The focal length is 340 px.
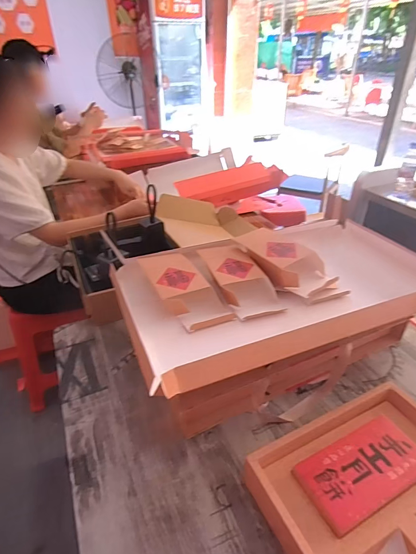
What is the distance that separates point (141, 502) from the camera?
0.458m

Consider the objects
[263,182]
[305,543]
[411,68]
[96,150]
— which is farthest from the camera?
[411,68]

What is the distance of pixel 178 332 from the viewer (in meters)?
0.525

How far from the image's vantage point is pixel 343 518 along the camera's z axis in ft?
1.308

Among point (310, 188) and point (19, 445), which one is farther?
point (310, 188)

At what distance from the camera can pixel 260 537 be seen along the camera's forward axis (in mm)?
425

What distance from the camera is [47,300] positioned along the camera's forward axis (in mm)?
1383

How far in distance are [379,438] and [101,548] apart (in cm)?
39.0

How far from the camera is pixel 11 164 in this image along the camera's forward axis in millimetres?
1085

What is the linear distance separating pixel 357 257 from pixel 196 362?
1.644ft

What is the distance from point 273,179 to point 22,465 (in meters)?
1.436

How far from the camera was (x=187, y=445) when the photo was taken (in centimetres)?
52.7

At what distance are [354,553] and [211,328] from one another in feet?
1.047

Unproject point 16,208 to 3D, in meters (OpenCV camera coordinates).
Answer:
(-0.559, -0.201, 0.996)

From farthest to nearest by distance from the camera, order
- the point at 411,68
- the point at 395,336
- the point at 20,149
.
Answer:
the point at 411,68, the point at 20,149, the point at 395,336

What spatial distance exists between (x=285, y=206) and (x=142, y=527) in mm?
1998

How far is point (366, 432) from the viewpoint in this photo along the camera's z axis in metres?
0.488

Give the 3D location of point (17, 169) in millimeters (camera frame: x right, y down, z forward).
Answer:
(-622, -353, 1114)

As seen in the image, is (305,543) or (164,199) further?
(164,199)

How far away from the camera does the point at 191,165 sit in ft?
5.159

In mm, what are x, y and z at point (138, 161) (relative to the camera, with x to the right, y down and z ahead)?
(-316, -523, 1547)

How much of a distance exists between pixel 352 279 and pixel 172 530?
1.923 feet

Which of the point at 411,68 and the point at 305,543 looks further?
the point at 411,68
